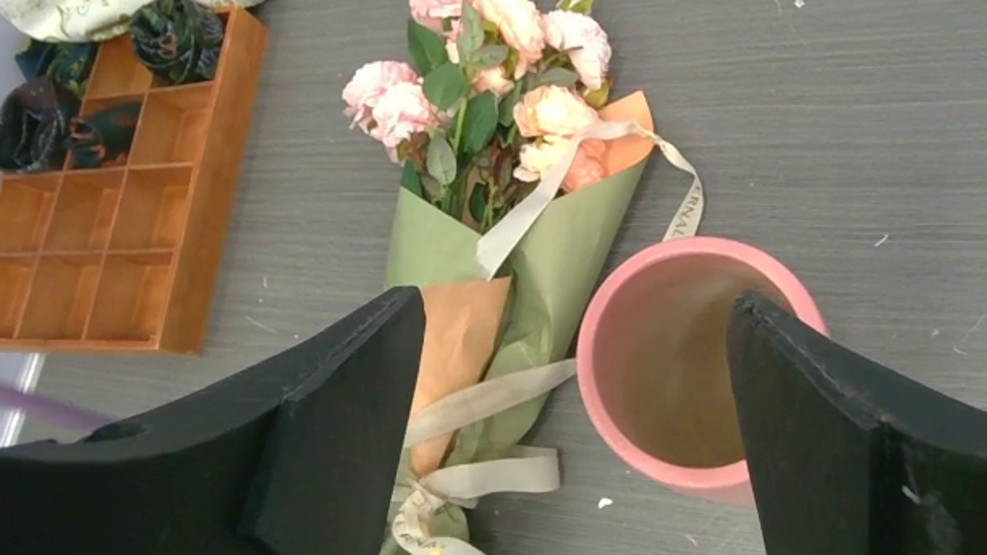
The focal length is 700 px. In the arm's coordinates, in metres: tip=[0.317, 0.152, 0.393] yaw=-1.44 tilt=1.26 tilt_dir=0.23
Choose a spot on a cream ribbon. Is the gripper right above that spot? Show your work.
Cream ribbon: pixel (504, 235)
Where the gripper would land: (688, 400)
Error right in the image ~ -0.143 m
Error up in the image ~ 0.135 m
Image right, in the arm's axes = (cos(yaw), sin(yaw)) = (cos(-1.44), sin(-1.44)) = (0.130, -0.991)
Image up, in the arm's axes = (-sin(yaw), cos(yaw)) = (0.991, 0.130)
Move = error right * image right + error up * image up = -0.143 * (0.130, -0.991) + 0.135 * (0.991, 0.130) = (0.115, 0.159) m
Goal = tip + move = (0.317, 0.152) + (0.115, 0.159) = (0.432, 0.311) m
Distance to move = sqrt(0.115**2 + 0.159**2) = 0.196 m
Lined up (within 0.02 m)? 0.196 >= 0.02, so no
